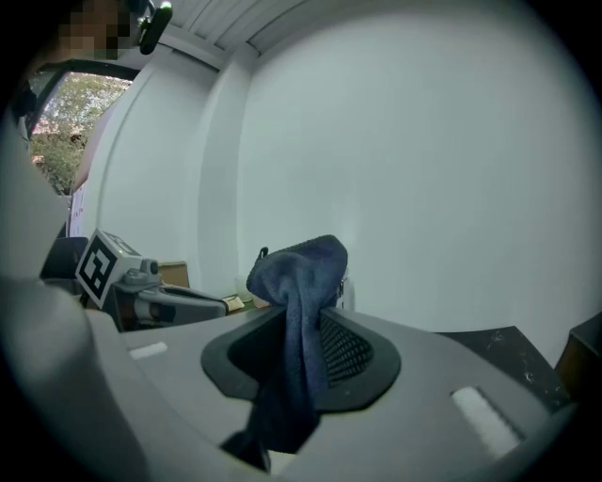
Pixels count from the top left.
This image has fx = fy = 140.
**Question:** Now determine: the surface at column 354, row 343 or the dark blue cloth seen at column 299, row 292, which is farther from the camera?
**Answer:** Probably the dark blue cloth seen at column 299, row 292.

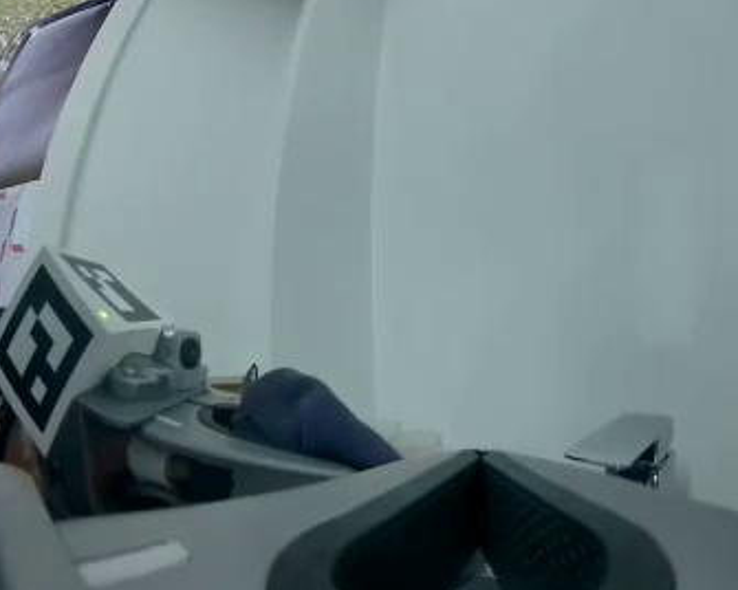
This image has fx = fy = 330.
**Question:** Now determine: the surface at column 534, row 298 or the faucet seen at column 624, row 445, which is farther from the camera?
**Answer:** Probably the surface at column 534, row 298.

